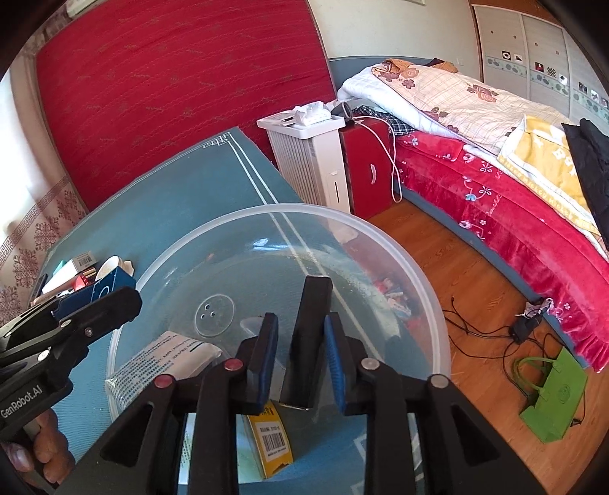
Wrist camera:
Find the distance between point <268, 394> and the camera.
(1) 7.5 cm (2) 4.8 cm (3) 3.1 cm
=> (1) 7.5 cm
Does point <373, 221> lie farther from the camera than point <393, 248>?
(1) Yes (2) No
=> (1) Yes
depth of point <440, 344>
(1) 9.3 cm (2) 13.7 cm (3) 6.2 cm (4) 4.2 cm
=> (1) 9.3 cm
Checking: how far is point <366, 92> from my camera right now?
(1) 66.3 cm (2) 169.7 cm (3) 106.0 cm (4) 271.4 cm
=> (3) 106.0 cm
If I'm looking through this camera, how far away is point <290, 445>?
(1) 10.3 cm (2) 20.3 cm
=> (1) 10.3 cm
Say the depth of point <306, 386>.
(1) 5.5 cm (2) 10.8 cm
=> (2) 10.8 cm
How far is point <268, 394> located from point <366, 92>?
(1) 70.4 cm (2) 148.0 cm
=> (2) 148.0 cm
